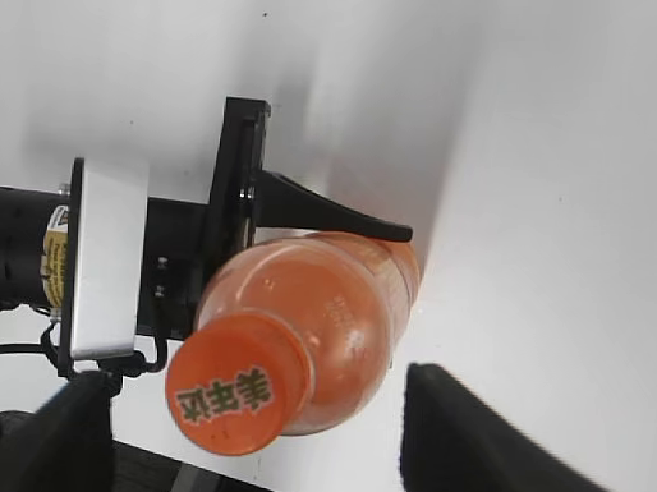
Measured left/right from the fingertips, the orange cap at column 240, row 377 sits 0.004 metres to the left.
The distance from the camera to the orange cap at column 240, row 377 is 0.134 metres.
Projected onto the approach axis, the distance from the fingertips to the bottle comes to 0.040 metres.
The approach depth from the fingertips to the label at column 55, row 239 is about 0.167 metres.
Relative to the end effector, the bottle falls on the right.
